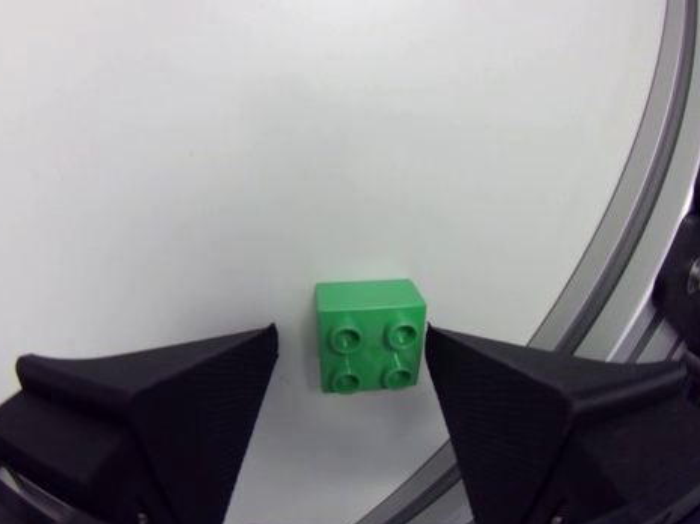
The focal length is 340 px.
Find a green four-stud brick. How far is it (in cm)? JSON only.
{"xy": [371, 335], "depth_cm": 9.7}
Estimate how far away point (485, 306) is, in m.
0.12
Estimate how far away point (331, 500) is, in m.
0.15
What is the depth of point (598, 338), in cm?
9.6
